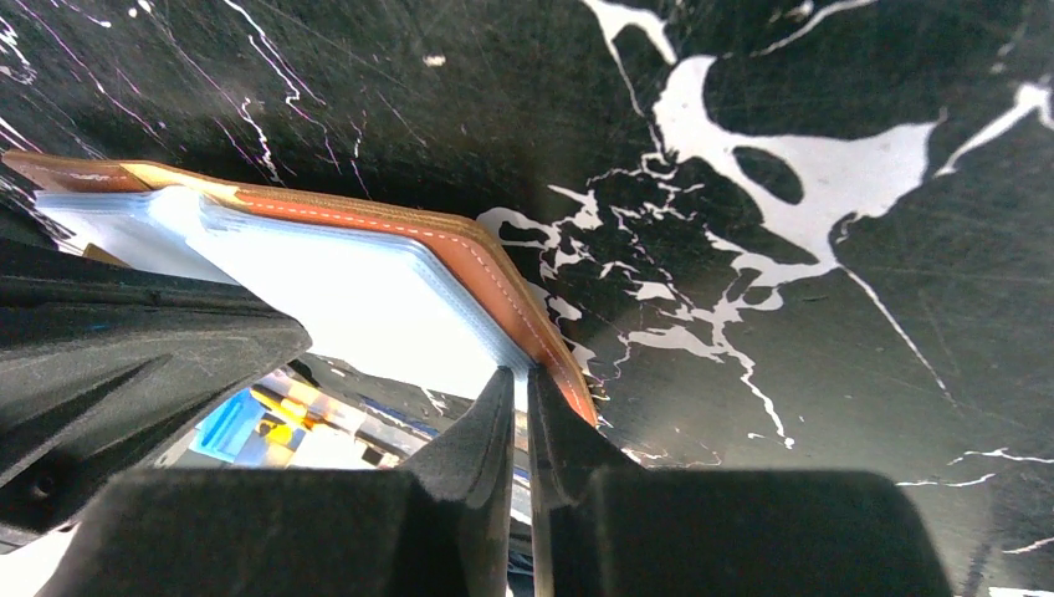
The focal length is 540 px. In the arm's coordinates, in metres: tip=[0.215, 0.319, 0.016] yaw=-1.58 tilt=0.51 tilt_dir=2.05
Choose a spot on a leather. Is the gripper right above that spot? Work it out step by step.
Leather: pixel (451, 235)
Where the gripper would land: (529, 357)
Offset right in the picture: about -0.012 m
Offset up in the picture: about 0.064 m
Picture right, in the arm's axes = (cos(yaw), sin(yaw)) = (cos(-1.58), sin(-1.58)) = (-0.009, -1.000)
Picture up, in the arm's axes = (-sin(yaw), cos(yaw)) = (1.000, -0.009)
Move = offset right * picture right + offset up * picture up = -0.012 * (-0.009, -1.000) + 0.064 * (1.000, -0.009) = (0.064, 0.011) m
New position = tip + move = (0.215, 0.319) + (0.064, 0.011) = (0.279, 0.330) m
Distance to move = sqrt(0.064^2 + 0.011^2) = 0.065 m
Lined up (within 0.02 m)? 0.065 >= 0.02, so no
